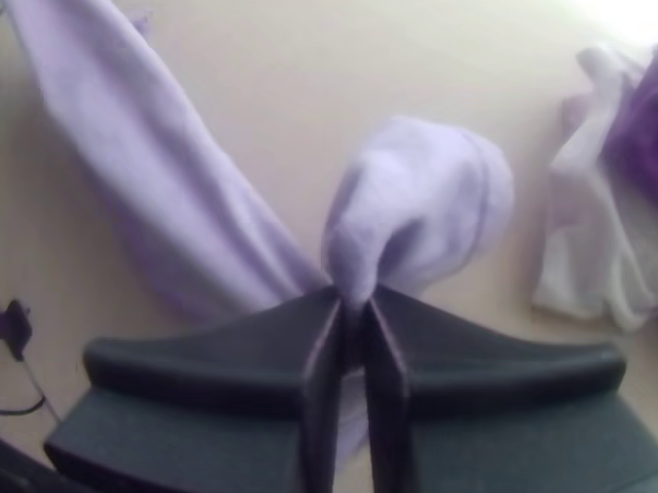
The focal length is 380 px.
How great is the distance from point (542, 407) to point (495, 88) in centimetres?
30.2

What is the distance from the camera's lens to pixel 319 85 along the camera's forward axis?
29.1 cm

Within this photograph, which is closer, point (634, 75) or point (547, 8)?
point (634, 75)

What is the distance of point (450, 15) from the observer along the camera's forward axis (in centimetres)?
29.0

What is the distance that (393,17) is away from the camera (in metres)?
0.295

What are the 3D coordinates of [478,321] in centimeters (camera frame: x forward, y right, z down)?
(24.9, 10.5, 5.6)

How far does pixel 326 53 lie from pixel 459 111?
126mm

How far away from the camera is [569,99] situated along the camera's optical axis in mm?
260

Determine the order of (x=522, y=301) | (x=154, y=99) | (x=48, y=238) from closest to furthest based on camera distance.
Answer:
(x=154, y=99) < (x=522, y=301) < (x=48, y=238)

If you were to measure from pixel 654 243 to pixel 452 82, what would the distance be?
20.6 cm

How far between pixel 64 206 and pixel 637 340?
534 mm

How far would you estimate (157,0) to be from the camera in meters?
0.336

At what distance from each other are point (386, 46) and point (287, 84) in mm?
94

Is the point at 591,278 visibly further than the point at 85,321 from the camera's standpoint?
No

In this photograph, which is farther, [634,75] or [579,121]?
[579,121]

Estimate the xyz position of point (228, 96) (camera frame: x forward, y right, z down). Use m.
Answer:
(0.299, -0.089, -0.127)

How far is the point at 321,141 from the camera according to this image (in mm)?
283

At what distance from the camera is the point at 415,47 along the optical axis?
0.945 ft

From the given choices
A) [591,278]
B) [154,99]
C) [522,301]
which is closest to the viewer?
[154,99]

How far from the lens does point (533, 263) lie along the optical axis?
25.0cm

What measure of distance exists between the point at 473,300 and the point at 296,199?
0.488 feet

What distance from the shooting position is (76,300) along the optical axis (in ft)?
0.943

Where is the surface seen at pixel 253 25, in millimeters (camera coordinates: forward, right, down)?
(310, -77, -209)
